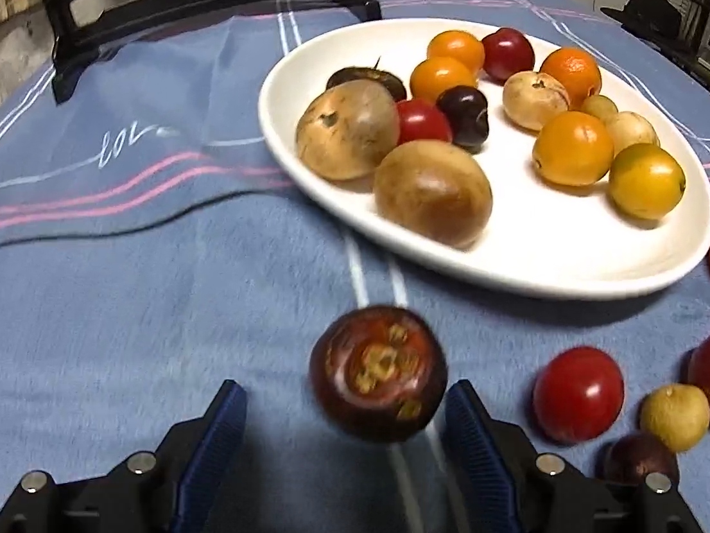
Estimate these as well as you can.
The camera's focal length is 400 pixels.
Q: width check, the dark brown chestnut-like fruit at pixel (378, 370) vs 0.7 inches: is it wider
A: Yep.
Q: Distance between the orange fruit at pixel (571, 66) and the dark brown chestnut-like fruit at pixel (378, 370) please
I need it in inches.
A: Around 8.8 inches.
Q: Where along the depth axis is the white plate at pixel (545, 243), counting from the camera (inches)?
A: Around 6.1 inches.
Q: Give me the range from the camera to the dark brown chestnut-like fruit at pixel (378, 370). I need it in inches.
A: Around 4.2 inches.
